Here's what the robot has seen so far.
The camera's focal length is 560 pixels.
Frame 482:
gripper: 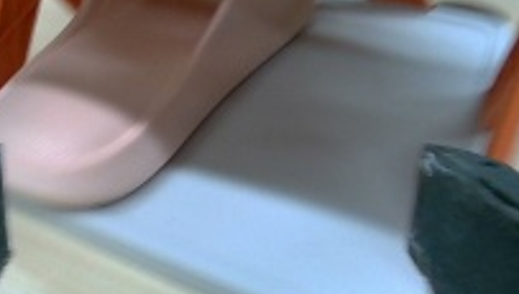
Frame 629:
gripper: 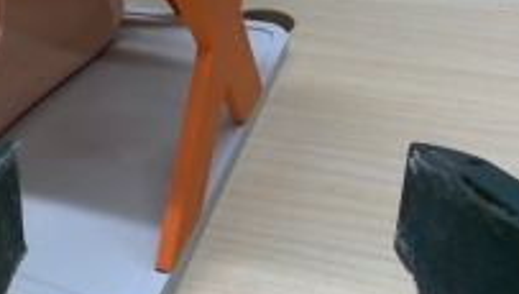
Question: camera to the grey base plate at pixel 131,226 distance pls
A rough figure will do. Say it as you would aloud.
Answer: two hundred forty-three millimetres

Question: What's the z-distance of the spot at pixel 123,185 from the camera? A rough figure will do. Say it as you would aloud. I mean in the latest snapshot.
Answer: two hundred sixty-five millimetres

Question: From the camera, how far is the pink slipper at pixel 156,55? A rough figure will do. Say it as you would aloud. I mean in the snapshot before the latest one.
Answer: two hundred eighty-one millimetres

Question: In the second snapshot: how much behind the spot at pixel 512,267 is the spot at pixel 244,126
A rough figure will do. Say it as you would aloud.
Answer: two hundred twenty-six millimetres

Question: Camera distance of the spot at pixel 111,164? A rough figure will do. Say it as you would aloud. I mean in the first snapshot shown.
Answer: two hundred twenty-one millimetres

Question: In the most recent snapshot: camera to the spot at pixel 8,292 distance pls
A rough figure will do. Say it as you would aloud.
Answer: two hundred nine millimetres

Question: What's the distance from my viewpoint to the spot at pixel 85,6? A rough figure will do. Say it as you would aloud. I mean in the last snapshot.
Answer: three hundred thirty-six millimetres

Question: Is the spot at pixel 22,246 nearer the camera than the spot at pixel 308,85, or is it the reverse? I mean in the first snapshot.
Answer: the spot at pixel 22,246

